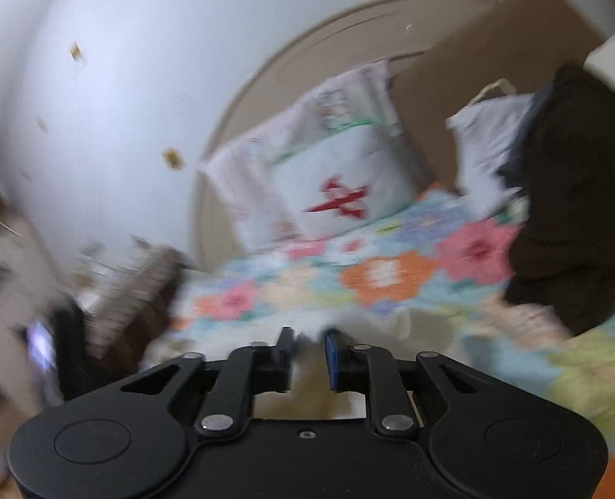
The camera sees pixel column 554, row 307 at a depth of 27.1 cm.
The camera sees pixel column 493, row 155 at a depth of 50.6 cm.
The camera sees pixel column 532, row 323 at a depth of 28.8 cm.
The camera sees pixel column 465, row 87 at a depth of 55.0 cm.
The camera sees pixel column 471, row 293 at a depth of 39.3 cm.
